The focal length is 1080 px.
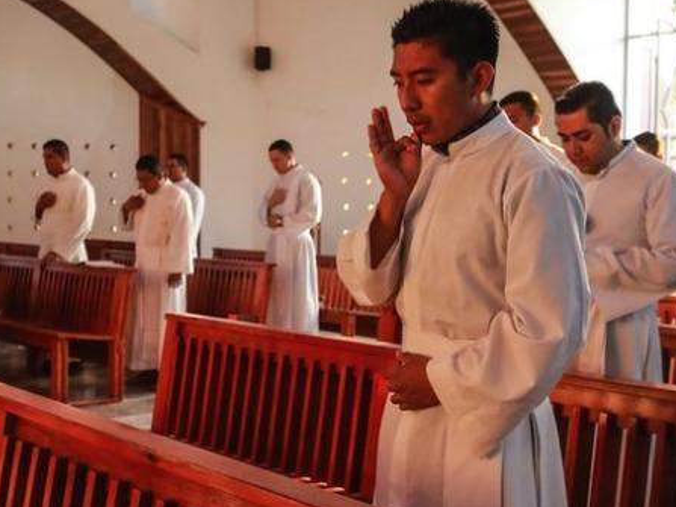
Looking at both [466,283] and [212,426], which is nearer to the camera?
[466,283]

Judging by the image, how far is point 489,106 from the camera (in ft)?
6.47

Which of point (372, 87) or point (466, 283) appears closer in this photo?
point (466, 283)

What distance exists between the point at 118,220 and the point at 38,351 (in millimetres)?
4175

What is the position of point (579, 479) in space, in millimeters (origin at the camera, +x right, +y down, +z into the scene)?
(566, 527, 2529)

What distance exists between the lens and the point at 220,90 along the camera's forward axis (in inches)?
456

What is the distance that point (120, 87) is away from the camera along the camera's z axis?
12139 mm

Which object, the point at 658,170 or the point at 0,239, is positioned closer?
the point at 658,170

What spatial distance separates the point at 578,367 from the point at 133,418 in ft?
12.2

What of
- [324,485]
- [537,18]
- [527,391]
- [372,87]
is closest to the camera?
[527,391]

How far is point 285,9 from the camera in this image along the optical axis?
461 inches

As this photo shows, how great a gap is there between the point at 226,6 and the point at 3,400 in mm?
9909

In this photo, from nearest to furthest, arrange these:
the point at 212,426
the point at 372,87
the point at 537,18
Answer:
the point at 212,426
the point at 537,18
the point at 372,87

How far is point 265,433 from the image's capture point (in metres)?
3.21

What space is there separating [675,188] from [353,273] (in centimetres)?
156

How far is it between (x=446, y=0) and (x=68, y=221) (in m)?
7.24

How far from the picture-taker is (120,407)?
6844mm

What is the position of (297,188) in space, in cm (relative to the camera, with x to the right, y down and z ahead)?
(-33, -53, 879)

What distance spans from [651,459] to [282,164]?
6.20m

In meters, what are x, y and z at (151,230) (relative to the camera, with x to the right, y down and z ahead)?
(-1.41, -0.17, 8.15)

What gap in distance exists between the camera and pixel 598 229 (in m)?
3.43

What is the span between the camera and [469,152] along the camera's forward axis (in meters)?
1.94

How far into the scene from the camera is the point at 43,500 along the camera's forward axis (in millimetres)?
2049
